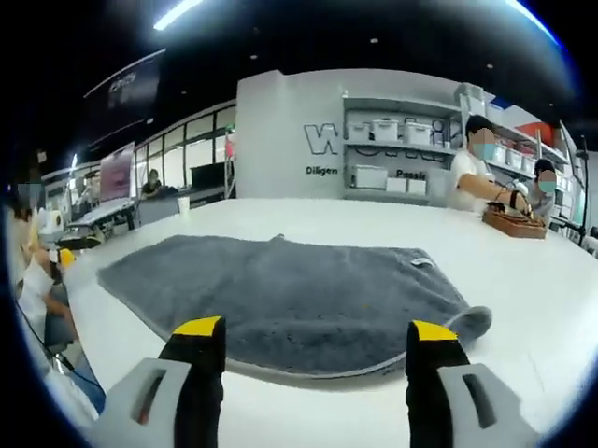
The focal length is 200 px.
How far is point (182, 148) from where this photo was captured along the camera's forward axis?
12.581 ft

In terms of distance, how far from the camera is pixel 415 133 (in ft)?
5.68

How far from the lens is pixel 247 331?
0.647 feet

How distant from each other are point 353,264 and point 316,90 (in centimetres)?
298.0

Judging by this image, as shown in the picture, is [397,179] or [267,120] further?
[267,120]

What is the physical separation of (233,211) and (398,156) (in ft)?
7.84

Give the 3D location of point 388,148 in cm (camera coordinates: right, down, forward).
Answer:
(109.5, -115.9, 241.1)

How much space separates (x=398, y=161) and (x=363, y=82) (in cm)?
129.3

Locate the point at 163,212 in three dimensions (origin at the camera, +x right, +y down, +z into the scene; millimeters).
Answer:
(-1936, -268, 2109)

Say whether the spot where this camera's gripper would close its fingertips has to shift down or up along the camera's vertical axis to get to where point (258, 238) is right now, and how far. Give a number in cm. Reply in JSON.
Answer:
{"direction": "up", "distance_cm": 3.9}

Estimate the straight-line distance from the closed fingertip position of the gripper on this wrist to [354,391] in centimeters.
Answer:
9.2

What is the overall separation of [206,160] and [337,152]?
116.53 inches

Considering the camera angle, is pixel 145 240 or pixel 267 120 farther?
pixel 267 120

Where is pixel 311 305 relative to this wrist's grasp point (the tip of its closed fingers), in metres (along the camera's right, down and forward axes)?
(-0.008, 0.043, 0.126)

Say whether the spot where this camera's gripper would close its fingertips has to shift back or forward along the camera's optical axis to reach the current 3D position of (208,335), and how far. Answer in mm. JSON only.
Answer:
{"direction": "back", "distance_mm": 49}

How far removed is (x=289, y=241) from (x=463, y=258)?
43.8 centimetres

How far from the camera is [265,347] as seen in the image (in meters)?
0.18

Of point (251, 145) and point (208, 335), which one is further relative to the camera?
point (251, 145)

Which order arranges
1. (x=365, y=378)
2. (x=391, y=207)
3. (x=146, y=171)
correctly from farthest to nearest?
(x=146, y=171) > (x=391, y=207) > (x=365, y=378)

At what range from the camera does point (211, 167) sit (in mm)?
3418

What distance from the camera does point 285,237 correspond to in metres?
0.53

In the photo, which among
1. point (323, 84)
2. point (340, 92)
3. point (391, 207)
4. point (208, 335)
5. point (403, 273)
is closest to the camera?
point (208, 335)

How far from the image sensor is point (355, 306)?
0.25 metres

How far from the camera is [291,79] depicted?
2.40 metres

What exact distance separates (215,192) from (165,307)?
290.2 cm

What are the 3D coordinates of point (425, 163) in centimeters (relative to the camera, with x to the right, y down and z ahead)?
(163.6, -96.6, 231.3)

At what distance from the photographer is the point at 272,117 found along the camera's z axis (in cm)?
258.8
